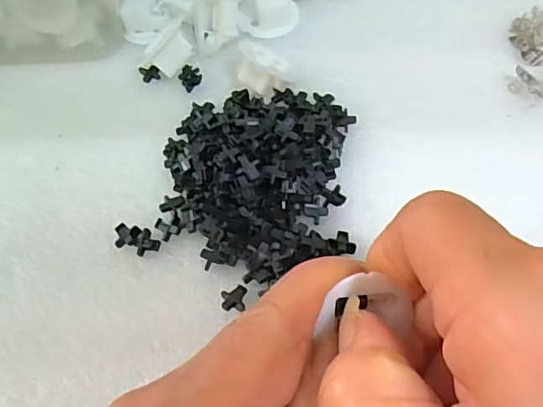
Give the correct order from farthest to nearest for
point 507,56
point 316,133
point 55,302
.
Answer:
point 507,56 → point 316,133 → point 55,302

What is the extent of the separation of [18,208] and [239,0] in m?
0.149

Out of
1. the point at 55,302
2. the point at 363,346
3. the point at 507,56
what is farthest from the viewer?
the point at 507,56

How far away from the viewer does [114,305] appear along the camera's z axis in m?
0.203

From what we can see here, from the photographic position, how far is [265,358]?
0.129 metres

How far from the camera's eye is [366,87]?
0.822ft

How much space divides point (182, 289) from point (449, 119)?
0.138m

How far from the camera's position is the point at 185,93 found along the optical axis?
254 millimetres

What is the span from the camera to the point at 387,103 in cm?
24.5

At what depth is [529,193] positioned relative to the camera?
217mm

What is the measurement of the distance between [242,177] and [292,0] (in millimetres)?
127

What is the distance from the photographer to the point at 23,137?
0.248 metres

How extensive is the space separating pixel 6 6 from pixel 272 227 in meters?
0.164

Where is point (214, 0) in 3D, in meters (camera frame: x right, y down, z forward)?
(-0.029, -0.102, 0.267)

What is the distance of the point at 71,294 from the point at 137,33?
5.69 inches

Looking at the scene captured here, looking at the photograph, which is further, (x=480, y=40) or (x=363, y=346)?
(x=480, y=40)

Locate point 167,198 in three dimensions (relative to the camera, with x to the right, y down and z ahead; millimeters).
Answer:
(-44, -2, 221)

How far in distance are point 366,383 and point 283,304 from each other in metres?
0.031

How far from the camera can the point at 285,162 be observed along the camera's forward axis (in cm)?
21.8

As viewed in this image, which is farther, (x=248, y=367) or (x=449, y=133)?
(x=449, y=133)

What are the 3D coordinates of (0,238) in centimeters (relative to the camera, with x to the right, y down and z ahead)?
(-11.3, 1.5, 22.2)

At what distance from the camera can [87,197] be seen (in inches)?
9.05

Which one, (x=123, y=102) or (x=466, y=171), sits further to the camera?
(x=123, y=102)
